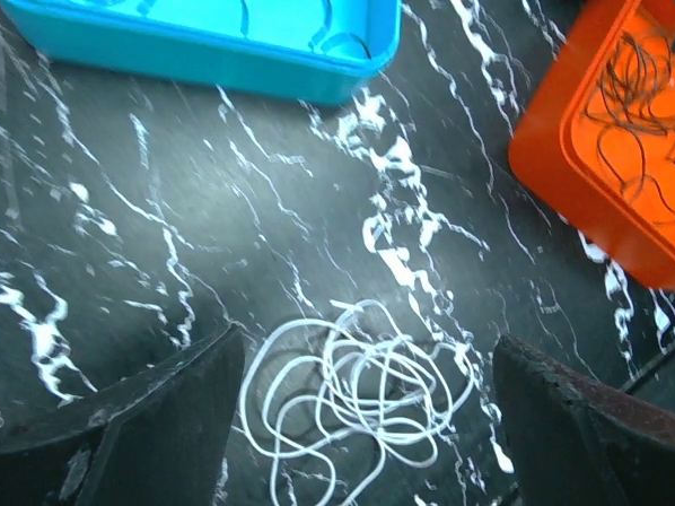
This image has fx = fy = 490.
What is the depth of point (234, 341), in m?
0.14
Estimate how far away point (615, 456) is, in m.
0.07
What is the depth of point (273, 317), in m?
0.28
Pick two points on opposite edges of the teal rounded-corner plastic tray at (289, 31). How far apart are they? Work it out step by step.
Actual span ≈ 17.4 cm
Opposite edges: (42, 52), (395, 52)
Span in the image = 395 − 42 = 353 px
